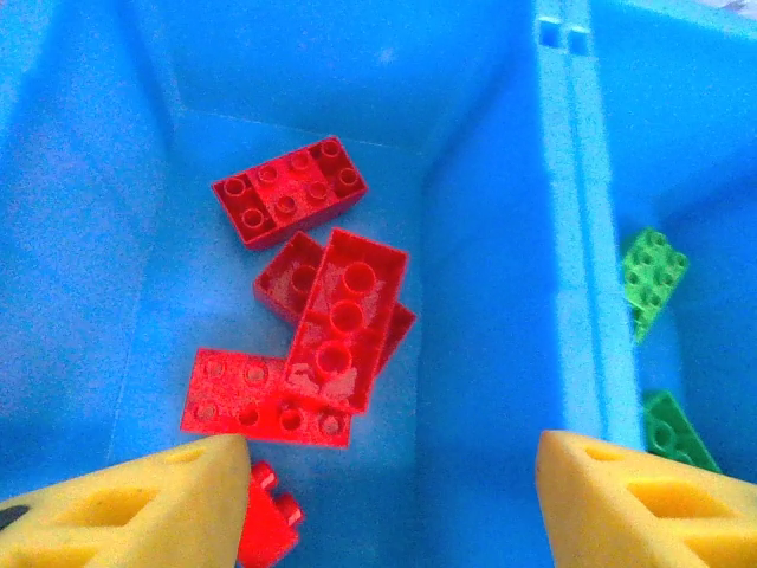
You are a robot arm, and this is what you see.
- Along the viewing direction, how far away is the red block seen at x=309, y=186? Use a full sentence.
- The camera is separated from the red block seen at x=309, y=186 by 20.5 centimetres.
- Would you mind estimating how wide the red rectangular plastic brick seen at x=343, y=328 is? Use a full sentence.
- The red rectangular plastic brick seen at x=343, y=328 is roughly 3.2 centimetres across.
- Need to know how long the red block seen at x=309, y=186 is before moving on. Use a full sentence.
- The span of the red block seen at x=309, y=186 along its longest direction is 6.0 centimetres.
